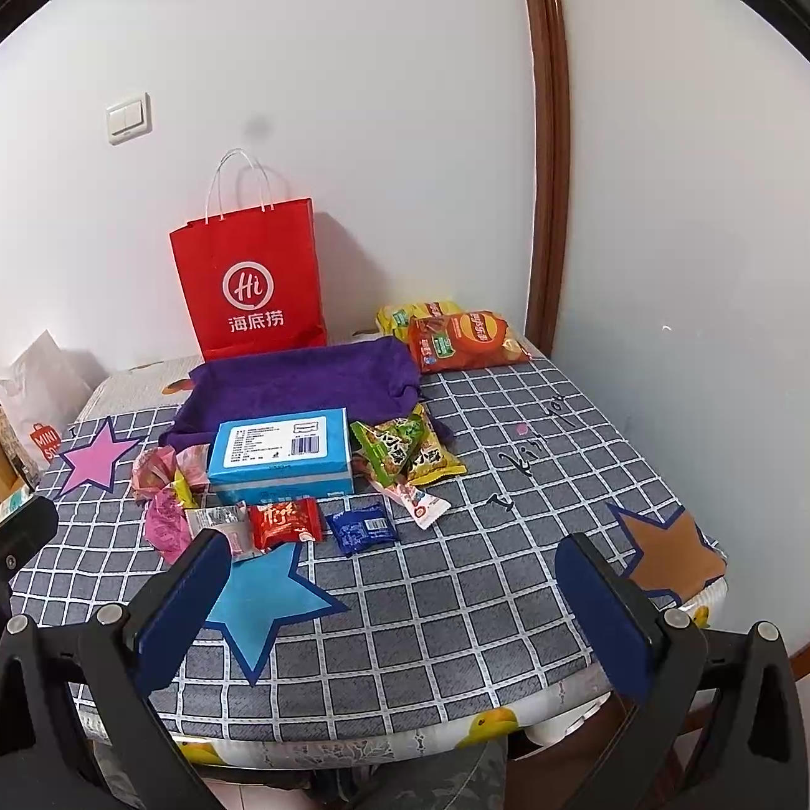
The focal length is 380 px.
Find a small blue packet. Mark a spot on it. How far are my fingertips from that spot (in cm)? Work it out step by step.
Where the fingertips would meet: at (396, 528), depth ~ 12.9 cm
Small blue packet: at (366, 527), depth ~ 36.7 cm
Forward = object depth - fingertip depth = 36.7 - 12.9 = 23.8 cm
Right of the fingertips ~ -2.7 cm
Down from the fingertips ~ 6.6 cm
Distance = sqrt(forward**2 + right**2 + down**2) = sqrt(23.8**2 + (-2.7)**2 + 6.6**2) = 24.8 cm
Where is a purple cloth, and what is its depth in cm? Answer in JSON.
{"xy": [373, 378], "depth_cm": 58.8}
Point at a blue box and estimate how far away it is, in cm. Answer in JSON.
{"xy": [269, 460], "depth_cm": 38.2}
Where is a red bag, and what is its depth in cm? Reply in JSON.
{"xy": [248, 274], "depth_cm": 54.0}
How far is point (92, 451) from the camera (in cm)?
47.7
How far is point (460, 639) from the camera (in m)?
0.282
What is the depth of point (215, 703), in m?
0.224
